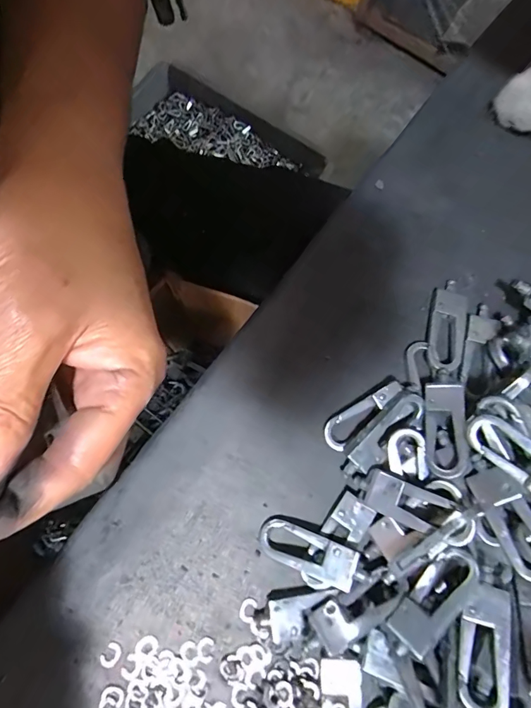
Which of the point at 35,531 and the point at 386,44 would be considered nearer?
the point at 35,531

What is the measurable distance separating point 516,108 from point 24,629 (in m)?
0.314

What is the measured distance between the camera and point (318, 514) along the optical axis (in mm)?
170

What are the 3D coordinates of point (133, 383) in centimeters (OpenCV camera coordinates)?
(-4.6, 1.0, 14.5)

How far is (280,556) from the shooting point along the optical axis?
0.526 feet

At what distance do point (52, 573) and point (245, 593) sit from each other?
0.254 feet

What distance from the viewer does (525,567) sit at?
14.2 centimetres

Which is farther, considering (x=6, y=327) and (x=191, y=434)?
(x=191, y=434)

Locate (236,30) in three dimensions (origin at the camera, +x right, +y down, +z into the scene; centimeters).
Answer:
(-7.7, -86.7, 111.1)

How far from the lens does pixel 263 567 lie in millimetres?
164

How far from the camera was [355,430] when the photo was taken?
174 millimetres

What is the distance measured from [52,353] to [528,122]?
23.7 cm

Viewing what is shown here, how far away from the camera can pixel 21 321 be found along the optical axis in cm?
12.1

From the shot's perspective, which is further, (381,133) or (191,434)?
(381,133)

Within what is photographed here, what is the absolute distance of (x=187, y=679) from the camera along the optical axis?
154 mm

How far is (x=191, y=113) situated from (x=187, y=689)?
99.7 cm

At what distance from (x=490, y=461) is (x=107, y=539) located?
151 millimetres

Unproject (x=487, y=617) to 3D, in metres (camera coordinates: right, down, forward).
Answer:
(0.076, 0.090, 0.142)

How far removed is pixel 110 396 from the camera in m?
0.143

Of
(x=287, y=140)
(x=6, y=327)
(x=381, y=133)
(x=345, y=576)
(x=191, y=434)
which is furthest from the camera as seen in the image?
(x=381, y=133)

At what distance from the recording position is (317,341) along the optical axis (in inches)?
7.44

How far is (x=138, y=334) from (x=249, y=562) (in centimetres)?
9.9

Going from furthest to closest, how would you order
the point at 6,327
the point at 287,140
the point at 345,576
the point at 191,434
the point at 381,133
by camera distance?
the point at 381,133
the point at 287,140
the point at 191,434
the point at 345,576
the point at 6,327
